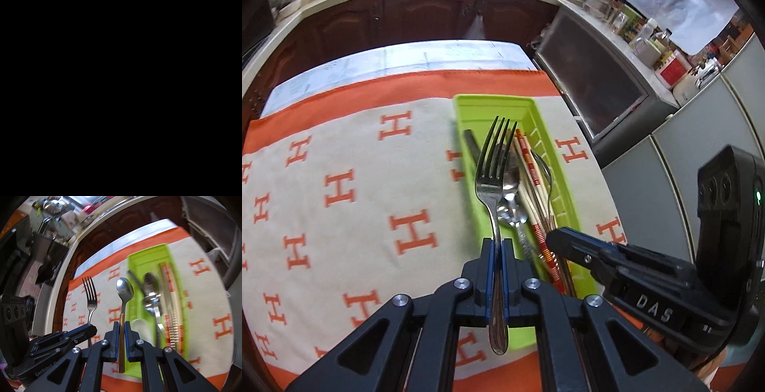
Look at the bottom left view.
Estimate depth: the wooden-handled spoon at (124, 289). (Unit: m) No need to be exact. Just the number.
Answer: 0.13
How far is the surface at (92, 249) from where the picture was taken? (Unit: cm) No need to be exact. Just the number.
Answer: 85
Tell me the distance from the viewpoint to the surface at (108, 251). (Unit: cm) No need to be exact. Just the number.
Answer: 41
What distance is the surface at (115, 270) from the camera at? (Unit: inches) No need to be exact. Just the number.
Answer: 12
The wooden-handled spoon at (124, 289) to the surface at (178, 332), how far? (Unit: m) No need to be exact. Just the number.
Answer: 0.12
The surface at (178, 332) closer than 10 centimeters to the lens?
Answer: no
